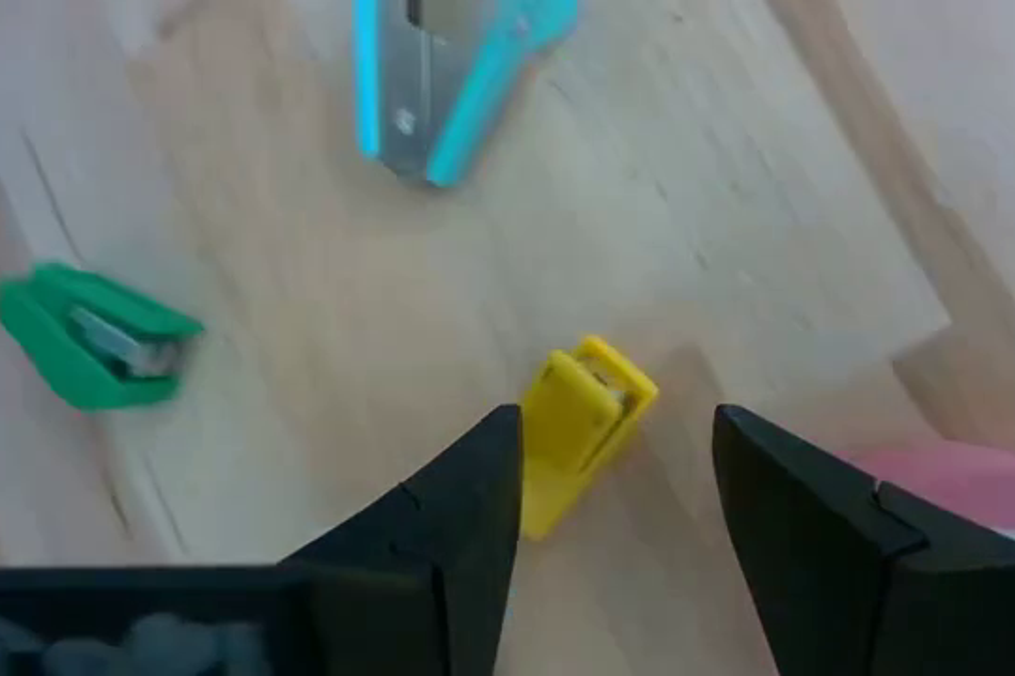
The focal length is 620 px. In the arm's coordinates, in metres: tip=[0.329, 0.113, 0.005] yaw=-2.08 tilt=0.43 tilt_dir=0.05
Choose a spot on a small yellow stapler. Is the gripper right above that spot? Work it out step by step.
Small yellow stapler: at (591, 395)
Going straight down, the gripper lands at: (639, 432)
Gap right in the image ≈ -0.008 m
Gap up in the image ≈ 0.007 m
Image right, in the arm's axes = (cos(yaw), sin(yaw)) = (cos(-2.08), sin(-2.08)) = (-0.487, -0.873)
Image up, in the arm's axes = (-sin(yaw), cos(yaw)) = (0.873, -0.487)
Move = gap right × image right + gap up × image up = -0.008 × (-0.487, -0.873) + 0.007 × (0.873, -0.487) = (0.010, 0.004) m
Target = tip + move = (0.329, 0.113) + (0.010, 0.004) = (0.339, 0.117) m
Distance to move = √(0.010² + 0.004²) = 0.011 m
Lined up (within 0.02 m)? 0.011 < 0.02, so yes
